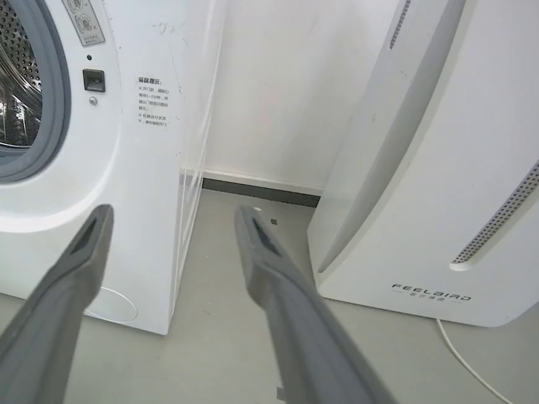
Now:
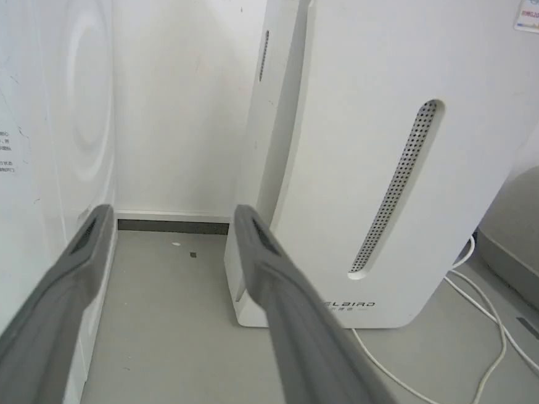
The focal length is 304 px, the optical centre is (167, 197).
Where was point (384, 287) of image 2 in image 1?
[487, 284]
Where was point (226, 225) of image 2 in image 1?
[313, 197]
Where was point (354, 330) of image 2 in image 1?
[439, 321]
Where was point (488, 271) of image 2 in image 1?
out of view
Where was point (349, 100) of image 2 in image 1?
[503, 79]
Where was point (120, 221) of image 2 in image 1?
[205, 180]
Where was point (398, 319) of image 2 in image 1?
[491, 319]
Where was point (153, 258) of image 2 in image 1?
[233, 219]
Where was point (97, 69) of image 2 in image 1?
[217, 26]
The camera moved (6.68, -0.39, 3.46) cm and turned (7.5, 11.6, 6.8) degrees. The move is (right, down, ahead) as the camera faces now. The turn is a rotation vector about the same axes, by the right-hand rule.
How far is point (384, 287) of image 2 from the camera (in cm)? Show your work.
Same point in image 1: (487, 284)
Lens distortion: too large to triangulate
Depth by eye ≈ 57.1 cm
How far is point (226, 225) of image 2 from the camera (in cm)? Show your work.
Same point in image 1: (313, 197)
Lens distortion: small
Without the rotation = (313, 197) rotated by (-7.5, -11.6, -6.8) degrees = (245, 223)
Parallax in x = 245 - 226 = 19 px
Pixels from centre = 245 - 167 = 78 px
Depth = (focal length · move right - pixels from centre · move ahead) / parallax = (304 · 6.68 - 78 · 3.46) / 19 = (2030.72 - 269.88) / 19 = 1760.84 / 19 = 92.7 cm
